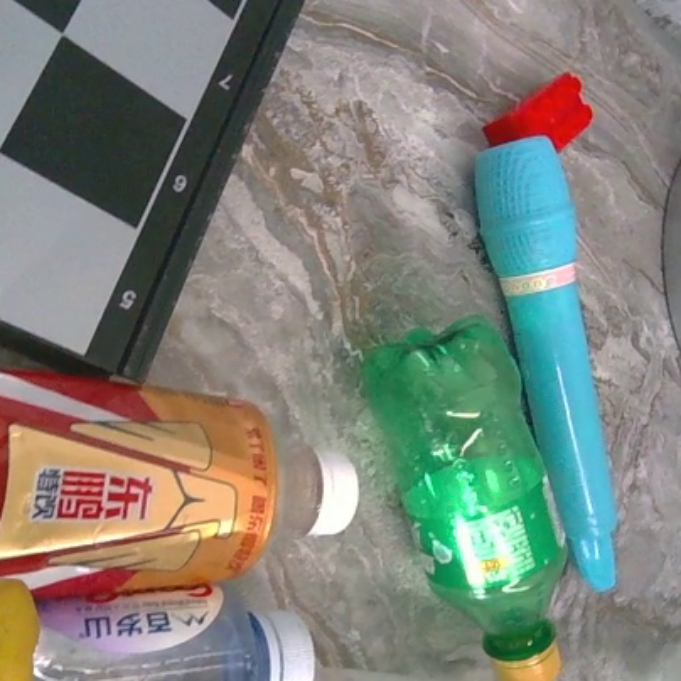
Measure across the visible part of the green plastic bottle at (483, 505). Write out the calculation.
Actual size ≈ 5.6 cm
Edges: (414, 529), (547, 485)
Size in the image = √((547 - 414)² + (529 - 485)²) = 140 px
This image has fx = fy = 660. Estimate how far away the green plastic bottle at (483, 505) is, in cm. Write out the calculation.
Distance from the camera = focal length · actual size / size in the image = 660 · 5.6 / 140 = 26.4 cm
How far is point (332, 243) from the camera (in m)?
0.282
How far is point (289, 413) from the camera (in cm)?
26.5
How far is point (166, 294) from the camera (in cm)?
19.3
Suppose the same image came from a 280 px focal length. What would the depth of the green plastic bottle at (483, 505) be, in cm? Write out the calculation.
Distance from the camera = focal length · actual size / size in the image = 280 · 5.6 / 140 = 11.2 cm
